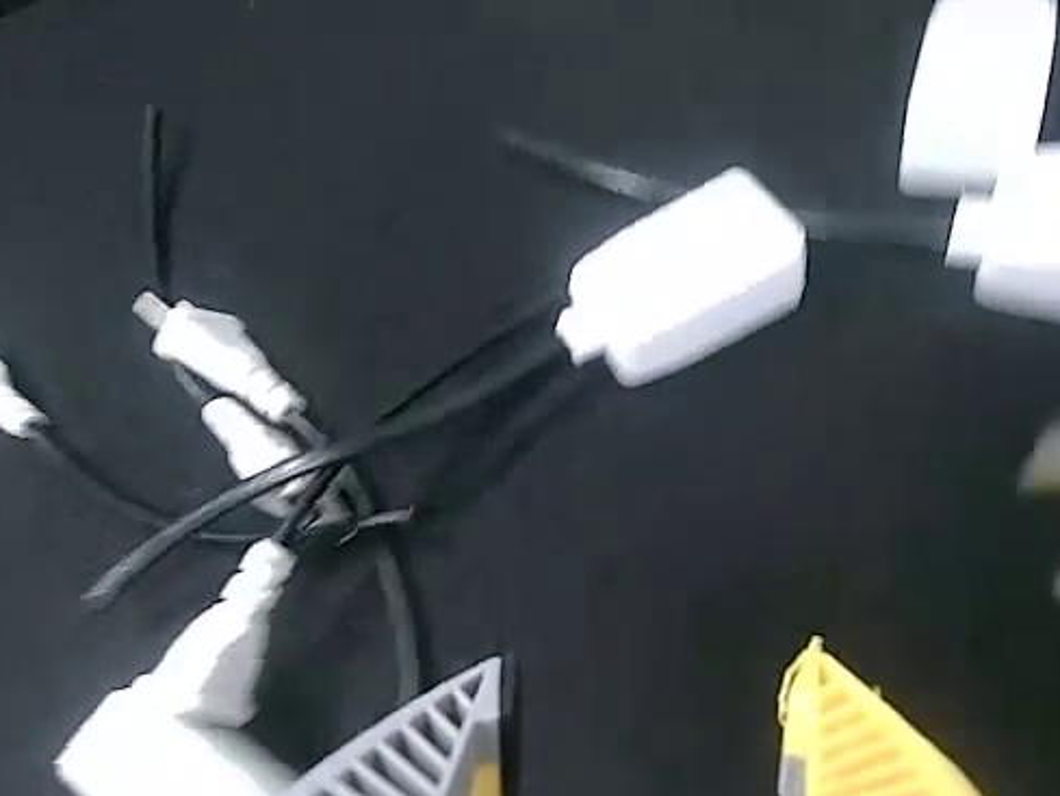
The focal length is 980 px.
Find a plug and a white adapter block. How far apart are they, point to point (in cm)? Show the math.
Plug: pixel (705, 270), depth ≈ 22.5 cm
White adapter block: pixel (976, 107), depth ≈ 22.9 cm
Difference across the image ≈ 7.4 cm
Depth difference = 22.9 - 22.5 = 0.4 cm
Straight-line distance = √(difference across the image² + depth difference²) = √(7.4² + 0.4²) = 7.4 cm
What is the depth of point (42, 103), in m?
0.34
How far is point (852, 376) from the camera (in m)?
0.23
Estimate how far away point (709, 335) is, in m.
0.23
